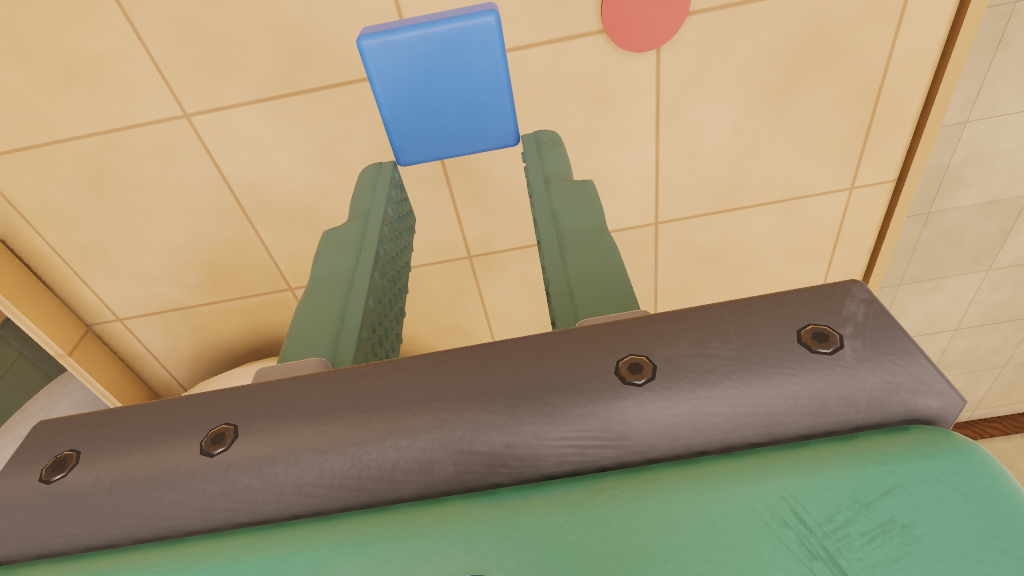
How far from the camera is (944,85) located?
473 mm

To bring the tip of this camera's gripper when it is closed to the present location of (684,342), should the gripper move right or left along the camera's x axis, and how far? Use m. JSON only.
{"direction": "right", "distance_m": 0.033}

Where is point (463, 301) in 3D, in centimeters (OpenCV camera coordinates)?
(-5.6, 1.5, 61.0)

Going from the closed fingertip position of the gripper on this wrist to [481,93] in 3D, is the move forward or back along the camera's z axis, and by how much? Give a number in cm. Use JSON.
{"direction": "back", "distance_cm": 1.8}

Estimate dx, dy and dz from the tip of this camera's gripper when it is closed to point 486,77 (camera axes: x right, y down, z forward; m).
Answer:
(0.007, -0.020, -0.021)

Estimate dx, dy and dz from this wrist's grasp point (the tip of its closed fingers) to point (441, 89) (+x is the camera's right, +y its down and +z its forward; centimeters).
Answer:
(-0.4, -1.8, -2.0)

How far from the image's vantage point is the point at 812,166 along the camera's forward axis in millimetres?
524

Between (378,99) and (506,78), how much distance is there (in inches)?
1.25

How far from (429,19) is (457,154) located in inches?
1.29

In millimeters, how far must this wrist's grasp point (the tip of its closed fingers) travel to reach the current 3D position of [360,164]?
373

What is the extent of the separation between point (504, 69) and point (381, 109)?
3.2 centimetres

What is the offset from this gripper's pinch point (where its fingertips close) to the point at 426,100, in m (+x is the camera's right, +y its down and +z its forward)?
(-0.008, -0.015, -0.018)

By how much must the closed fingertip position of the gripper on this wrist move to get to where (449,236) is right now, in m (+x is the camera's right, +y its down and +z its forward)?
(-0.052, -0.023, 0.401)

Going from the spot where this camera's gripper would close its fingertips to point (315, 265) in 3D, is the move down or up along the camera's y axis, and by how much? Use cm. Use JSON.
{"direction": "down", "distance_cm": 2.6}

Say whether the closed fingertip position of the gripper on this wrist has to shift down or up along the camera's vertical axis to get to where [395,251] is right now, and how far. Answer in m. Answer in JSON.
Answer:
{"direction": "down", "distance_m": 0.022}

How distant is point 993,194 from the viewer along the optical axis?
63.55 inches

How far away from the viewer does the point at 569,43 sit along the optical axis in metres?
0.433

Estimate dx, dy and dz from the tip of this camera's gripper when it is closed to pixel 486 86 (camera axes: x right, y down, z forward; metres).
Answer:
(0.007, -0.018, -0.019)

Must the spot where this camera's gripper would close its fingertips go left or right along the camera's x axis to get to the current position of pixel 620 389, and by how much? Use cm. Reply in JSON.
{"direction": "right", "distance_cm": 2.5}

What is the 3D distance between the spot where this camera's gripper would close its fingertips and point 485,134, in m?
0.016
